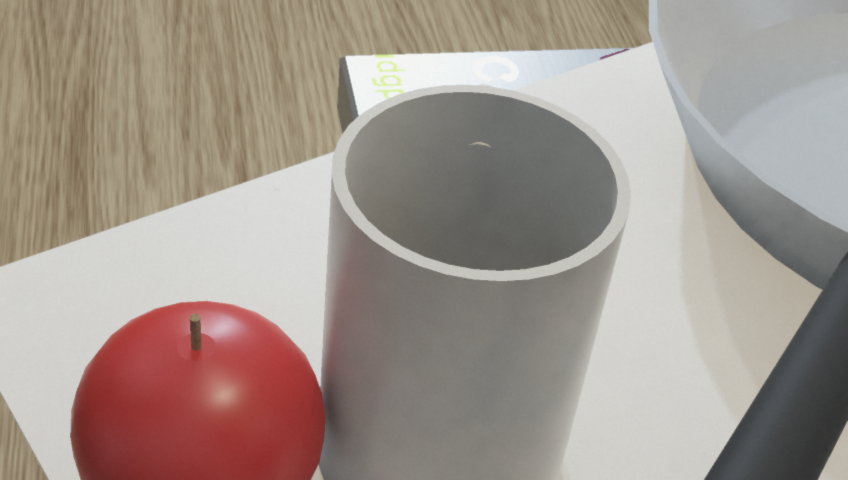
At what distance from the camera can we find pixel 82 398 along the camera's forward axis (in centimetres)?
31.3

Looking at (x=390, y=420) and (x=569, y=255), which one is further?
(x=569, y=255)

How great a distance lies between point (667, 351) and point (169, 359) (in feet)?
0.54

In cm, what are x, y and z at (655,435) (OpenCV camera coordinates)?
(6.7, 5.7, 37.7)

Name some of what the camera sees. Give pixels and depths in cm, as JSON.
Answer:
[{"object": "mug", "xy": [457, 333], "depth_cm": 28.4}]

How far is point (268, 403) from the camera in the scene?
30.7 cm

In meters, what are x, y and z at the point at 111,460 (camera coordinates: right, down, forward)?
(-0.073, 0.051, 0.303)

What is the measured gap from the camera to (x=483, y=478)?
0.32 metres

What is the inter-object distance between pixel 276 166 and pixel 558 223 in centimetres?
130.4

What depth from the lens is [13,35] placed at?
1768mm

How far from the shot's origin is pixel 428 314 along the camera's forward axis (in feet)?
0.93

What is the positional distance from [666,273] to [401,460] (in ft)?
0.47

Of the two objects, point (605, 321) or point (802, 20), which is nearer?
point (605, 321)

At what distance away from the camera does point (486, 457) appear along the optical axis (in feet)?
1.03

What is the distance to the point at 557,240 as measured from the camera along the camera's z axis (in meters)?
0.34

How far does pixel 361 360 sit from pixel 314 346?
8.7cm

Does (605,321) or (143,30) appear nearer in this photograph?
(605,321)

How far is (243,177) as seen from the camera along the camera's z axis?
62.89 inches
